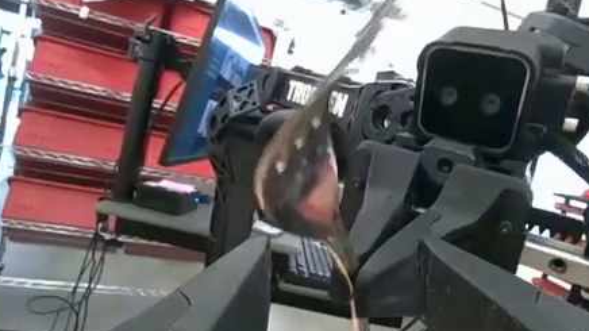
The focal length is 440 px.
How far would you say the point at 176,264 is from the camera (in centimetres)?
301.4

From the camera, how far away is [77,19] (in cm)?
197.1

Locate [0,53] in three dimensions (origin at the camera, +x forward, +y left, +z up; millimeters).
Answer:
(4449, 2925, 1116)

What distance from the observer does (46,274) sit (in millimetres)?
2345

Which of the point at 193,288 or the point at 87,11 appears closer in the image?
the point at 193,288

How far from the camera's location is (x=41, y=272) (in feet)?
7.74

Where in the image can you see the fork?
(304, 179)

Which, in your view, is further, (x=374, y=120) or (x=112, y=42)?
(x=112, y=42)

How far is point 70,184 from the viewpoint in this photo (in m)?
2.11

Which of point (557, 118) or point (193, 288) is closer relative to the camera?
point (193, 288)

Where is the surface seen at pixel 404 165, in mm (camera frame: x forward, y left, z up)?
(182, -46, 0)

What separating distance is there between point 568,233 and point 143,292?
2.68 meters

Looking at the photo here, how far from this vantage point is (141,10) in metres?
2.04

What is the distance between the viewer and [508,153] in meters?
0.19

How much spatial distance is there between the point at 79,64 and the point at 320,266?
64.28 inches

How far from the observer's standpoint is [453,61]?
18.9 cm

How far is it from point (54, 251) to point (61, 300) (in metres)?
0.43

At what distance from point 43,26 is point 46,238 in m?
0.98
